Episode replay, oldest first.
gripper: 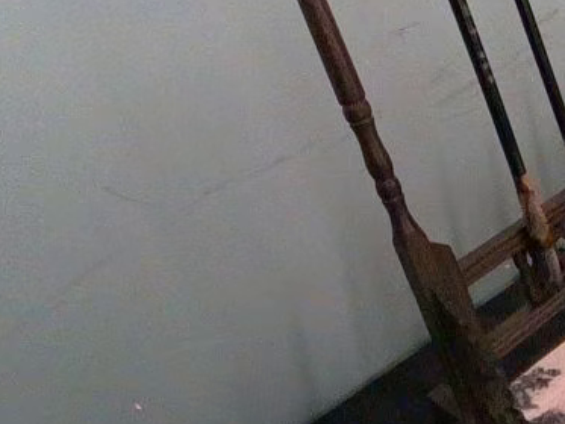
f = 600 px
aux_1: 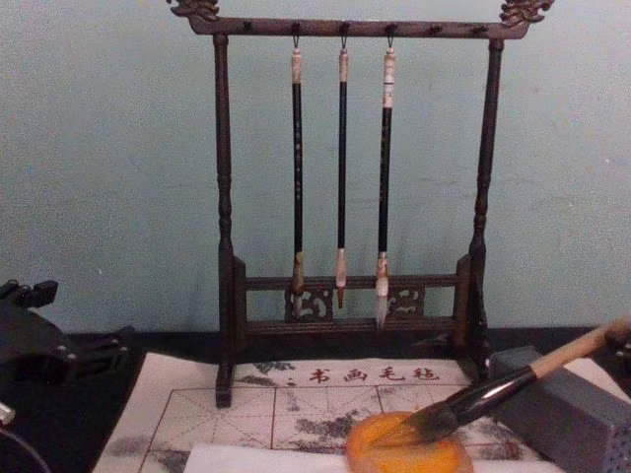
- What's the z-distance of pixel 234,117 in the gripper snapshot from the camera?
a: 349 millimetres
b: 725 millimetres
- a
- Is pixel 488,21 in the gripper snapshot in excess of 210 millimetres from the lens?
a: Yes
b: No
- a
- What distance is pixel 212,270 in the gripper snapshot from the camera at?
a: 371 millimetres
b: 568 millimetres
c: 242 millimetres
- a
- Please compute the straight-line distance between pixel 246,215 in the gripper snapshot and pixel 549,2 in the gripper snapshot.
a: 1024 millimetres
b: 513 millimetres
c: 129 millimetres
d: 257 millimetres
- d
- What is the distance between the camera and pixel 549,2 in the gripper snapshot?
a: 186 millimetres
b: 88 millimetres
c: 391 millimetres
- c
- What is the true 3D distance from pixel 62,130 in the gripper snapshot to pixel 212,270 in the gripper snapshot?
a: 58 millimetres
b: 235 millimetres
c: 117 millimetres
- c
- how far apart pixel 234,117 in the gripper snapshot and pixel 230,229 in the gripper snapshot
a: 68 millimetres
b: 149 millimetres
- a
